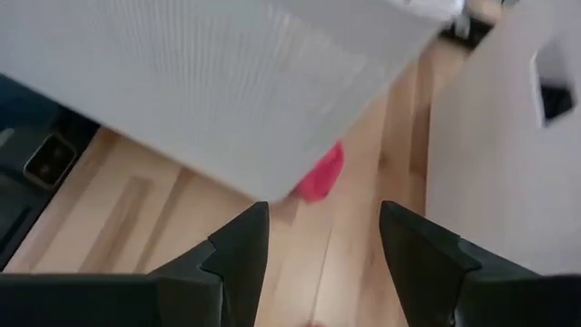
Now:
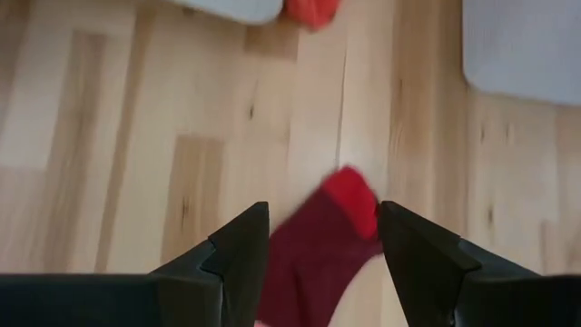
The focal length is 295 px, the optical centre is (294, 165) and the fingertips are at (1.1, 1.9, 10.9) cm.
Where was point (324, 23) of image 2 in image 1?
[318, 198]
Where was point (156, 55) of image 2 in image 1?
[184, 206]
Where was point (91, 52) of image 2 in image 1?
[138, 194]
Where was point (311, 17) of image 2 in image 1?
[309, 193]
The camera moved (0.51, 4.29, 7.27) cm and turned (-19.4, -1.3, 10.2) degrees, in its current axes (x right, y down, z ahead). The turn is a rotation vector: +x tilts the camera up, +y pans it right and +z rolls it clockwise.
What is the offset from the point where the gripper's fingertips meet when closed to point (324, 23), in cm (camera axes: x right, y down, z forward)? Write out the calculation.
Same point in image 1: (318, 198)
Lens distortion: small
Without the rotation = (318, 198) rotated by (19.4, 1.3, -10.2) degrees = (322, 92)
Parallax in y = 92 - 23 = 69 px
Pixels from centre = 92 - 165 = -73 px
Depth = (focal length × move down - pixels from centre × move ahead) / parallax = (295 × 4.29 - (-73) × 7.27) / 69 = (1265.55 - (-530.71)) / 69 = 1796.26 / 69 = 26.0 cm
Right of the camera = (x - centre x) × depth / focal length = (324 - 294) × 26.0 / 295 = 2.6 cm
Down from the camera = (y - centre y) × depth / focal length = (23 - 165) × 26.0 / 295 = -12.5 cm
From the fingertips = (right, down, depth) - fingertips = (2.6, -12.5, 26.0) - (1.1, 1.9, 10.9) = (1.5, -14.4, 15.1) cm
Is that point where the fingertips would close? no
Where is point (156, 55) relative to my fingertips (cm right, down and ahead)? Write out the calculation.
Same point in image 1: (184, 206)
Lens distortion: small
Without the rotation = (184, 206) rotated by (19.4, 1.3, -10.2) degrees = (192, 124)
Parallax in y = 124 - 55 = 69 px
Pixels from centre = 124 - 165 = -41 px
Depth = (focal length × move down - pixels from centre × move ahead) / parallax = (295 × 4.29 - (-41) × 7.27) / 69 = (1265.55 - (-298.07)) / 69 = 1563.62 / 69 = 22.7 cm
Right of the camera ≈ -10.8 cm
Down from the camera ≈ -8.6 cm
From the fingertips = (right, down, depth) - fingertips = (-10.8, -8.6, 22.7) - (1.1, 1.9, 10.9) = (-11.9, -10.5, 11.8) cm
Is that point where the fingertips would close? no
